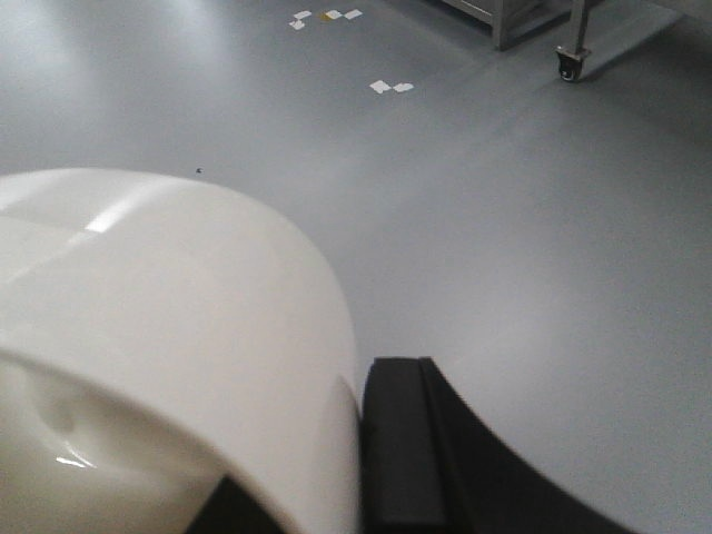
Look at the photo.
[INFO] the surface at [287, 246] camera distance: 18 cm
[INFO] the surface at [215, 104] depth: 191 cm
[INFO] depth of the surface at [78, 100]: 204 cm
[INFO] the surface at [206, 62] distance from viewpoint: 209 cm
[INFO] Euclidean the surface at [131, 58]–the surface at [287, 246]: 231 cm
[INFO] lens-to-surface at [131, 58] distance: 219 cm
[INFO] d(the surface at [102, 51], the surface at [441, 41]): 135 cm
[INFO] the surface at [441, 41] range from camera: 197 cm
